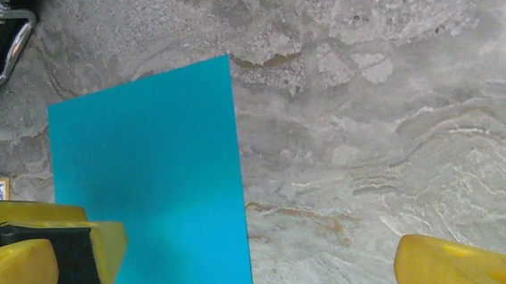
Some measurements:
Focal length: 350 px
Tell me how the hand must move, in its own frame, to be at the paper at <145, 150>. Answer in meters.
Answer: Measured from the fingertips in the gripper's own frame, the paper at <145, 150> lies 0.050 m left, 0.039 m down and 0.127 m forward.
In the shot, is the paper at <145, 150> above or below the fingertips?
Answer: The paper at <145, 150> appears above the fingertips in the shot.
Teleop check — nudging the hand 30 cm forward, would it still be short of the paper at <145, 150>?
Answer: no
